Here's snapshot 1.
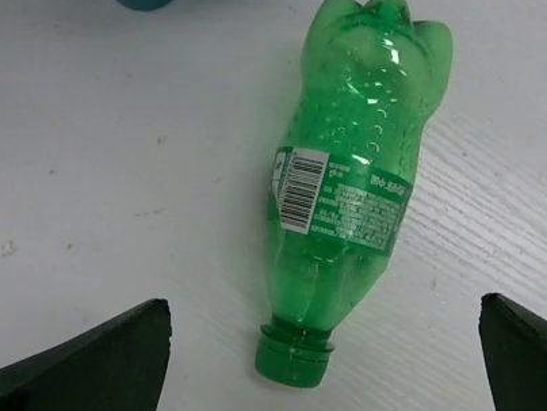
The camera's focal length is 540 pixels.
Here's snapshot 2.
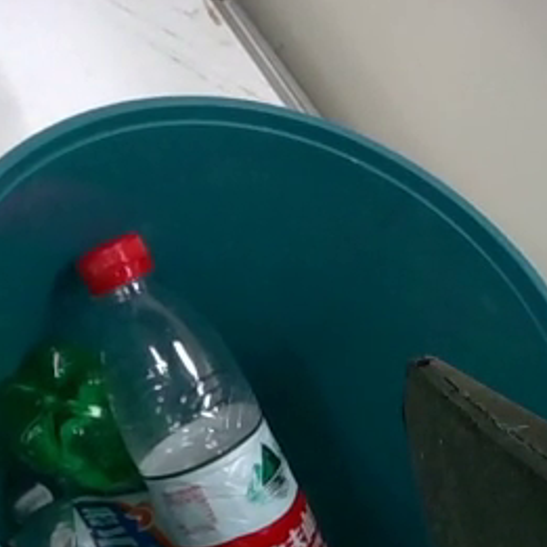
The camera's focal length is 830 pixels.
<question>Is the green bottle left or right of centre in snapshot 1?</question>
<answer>right</answer>
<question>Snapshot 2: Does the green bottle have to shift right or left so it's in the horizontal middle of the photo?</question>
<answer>right</answer>
